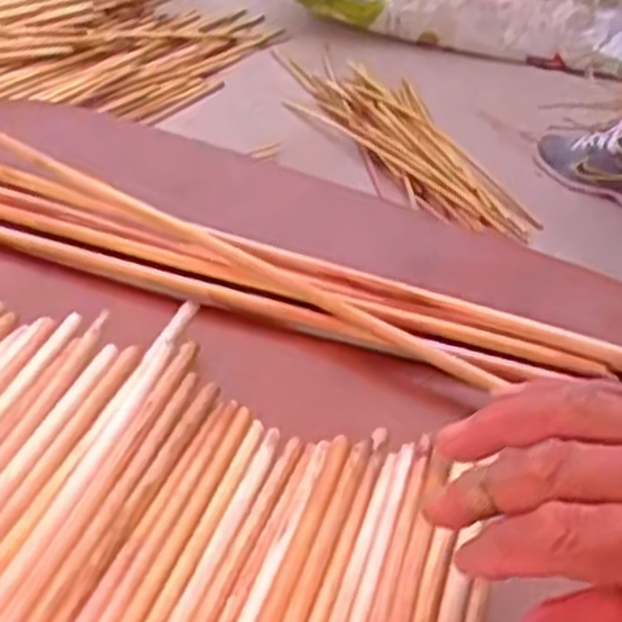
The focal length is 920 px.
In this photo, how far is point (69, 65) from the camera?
1524 millimetres

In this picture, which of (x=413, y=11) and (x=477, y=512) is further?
(x=413, y=11)

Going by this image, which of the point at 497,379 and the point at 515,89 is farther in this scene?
the point at 515,89

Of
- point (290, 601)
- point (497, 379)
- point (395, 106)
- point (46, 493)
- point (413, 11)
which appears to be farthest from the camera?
point (413, 11)

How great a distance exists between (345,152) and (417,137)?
0.126 meters

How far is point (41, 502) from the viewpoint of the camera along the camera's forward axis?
15.85 inches

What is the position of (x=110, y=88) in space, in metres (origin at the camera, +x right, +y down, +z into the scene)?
(-0.330, -0.368, 1.521)

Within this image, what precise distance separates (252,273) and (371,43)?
1349mm

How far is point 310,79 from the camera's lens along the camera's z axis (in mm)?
1666

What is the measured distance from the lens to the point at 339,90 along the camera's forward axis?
5.305 ft

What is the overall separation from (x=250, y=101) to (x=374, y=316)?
46.48 inches

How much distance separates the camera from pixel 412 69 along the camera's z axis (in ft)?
5.635

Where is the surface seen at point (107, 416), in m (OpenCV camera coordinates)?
(-0.094, 0.049, 0.436)

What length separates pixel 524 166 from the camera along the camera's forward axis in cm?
153.7

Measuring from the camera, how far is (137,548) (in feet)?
1.281

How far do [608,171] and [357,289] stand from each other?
1.005 metres

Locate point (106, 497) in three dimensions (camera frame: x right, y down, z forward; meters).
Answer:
(-0.088, 0.080, 0.406)

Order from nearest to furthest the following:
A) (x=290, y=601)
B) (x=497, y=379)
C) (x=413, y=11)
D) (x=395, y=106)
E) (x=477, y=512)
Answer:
(x=477, y=512) < (x=290, y=601) < (x=497, y=379) < (x=395, y=106) < (x=413, y=11)

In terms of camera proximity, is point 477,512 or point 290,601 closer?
point 477,512

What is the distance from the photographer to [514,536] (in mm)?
286

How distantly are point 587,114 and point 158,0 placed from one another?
0.878 m

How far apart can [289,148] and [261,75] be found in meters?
0.267

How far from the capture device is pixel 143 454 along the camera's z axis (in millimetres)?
425
